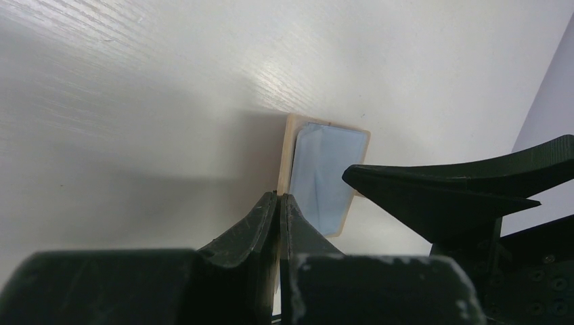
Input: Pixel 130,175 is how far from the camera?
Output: around 0.143 m
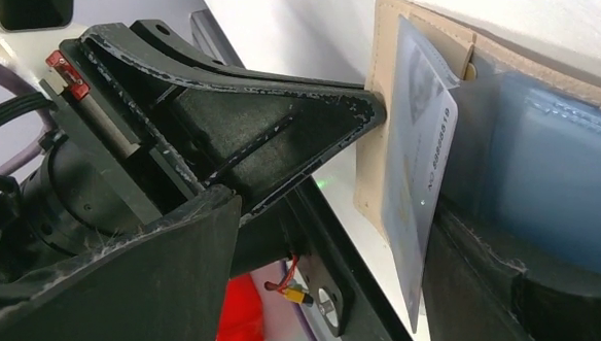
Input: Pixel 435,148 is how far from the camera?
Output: around 0.120 m
